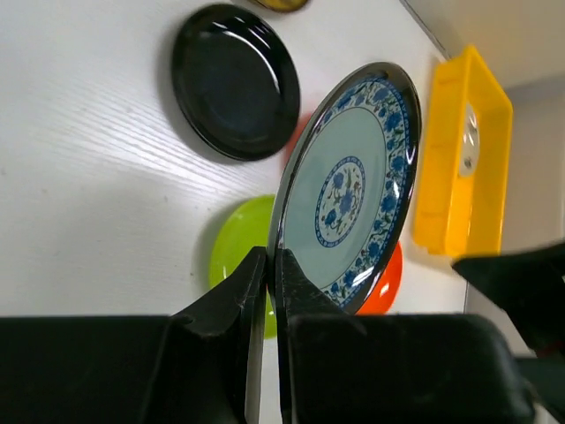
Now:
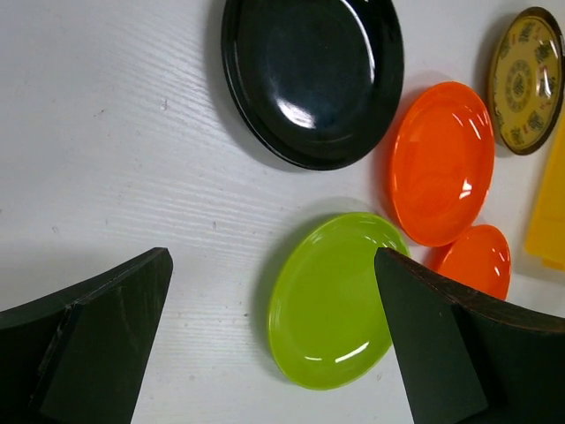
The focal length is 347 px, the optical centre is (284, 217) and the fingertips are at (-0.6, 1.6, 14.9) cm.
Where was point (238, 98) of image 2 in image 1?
[184, 107]
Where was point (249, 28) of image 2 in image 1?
[190, 62]
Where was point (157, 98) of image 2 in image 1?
[123, 103]
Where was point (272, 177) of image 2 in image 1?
[209, 165]
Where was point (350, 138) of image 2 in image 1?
[265, 139]
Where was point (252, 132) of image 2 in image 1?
[195, 131]
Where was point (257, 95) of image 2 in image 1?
[197, 107]
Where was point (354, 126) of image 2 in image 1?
[267, 132]
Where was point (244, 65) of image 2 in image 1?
[187, 85]
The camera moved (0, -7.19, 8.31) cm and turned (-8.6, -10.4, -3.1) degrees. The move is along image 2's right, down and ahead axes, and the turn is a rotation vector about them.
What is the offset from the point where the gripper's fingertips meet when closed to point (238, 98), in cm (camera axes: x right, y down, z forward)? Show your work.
Match in image 1: (184, 107)
Lens distortion: small
Corrected for the turn = (184, 107) rotated by (8.6, 10.4, 3.1) degrees = (253, 47)
Shift in y = 47 − 98 = -51 px
Pixels from centre = 47 − 217 = -170 px
Depth = (focal length × move down − pixels from centre × move ahead) / shift = (347 × (-7.19) − (-170) × 8.31) / (-51) = (-2494.93 − (-1412.7)) / (-51) = -1082.23 / (-51) = 21.2 cm
Right of the camera = (x − centre x) × depth / focal length = (238 − 284) × 21.2 / 347 = -2.8 cm
Down from the camera = (y − centre y) × depth / focal length = (98 − 217) × 21.2 / 347 = -7.3 cm
From the fingertips = (right, down, depth) − fingertips = (-2.8, -7.3, 21.2) − (-0.6, 1.6, 14.9) = (-2.2, -8.9, 6.3) cm
Is that point where the fingertips would close? no
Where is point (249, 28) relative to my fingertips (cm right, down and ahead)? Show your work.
Match in image 1: (190, 62)
Lens distortion: small
Corrected for the turn = (190, 62) rotated by (8.6, 10.4, 3.1) degrees = (261, -3)
Shift in y = -3 − 28 = -31 px
Pixels from centre = -3 − 217 = -220 px
Depth = (focal length × move down − pixels from centre × move ahead) / shift = (347 × (-7.19) − (-220) × 8.31) / (-31) = (-2494.93 − (-1828.2)) / (-31) = -666.73 / (-31) = 21.5 cm
Right of the camera = (x − centre x) × depth / focal length = (249 − 284) × 21.5 / 347 = -2.2 cm
Down from the camera = (y − centre y) × depth / focal length = (28 − 217) × 21.5 / 347 = -11.7 cm
From the fingertips = (right, down, depth) − fingertips = (-2.2, -11.7, 21.5) − (-0.6, 1.6, 14.9) = (-1.6, -13.3, 6.6) cm
Is that point where the fingertips would close? no
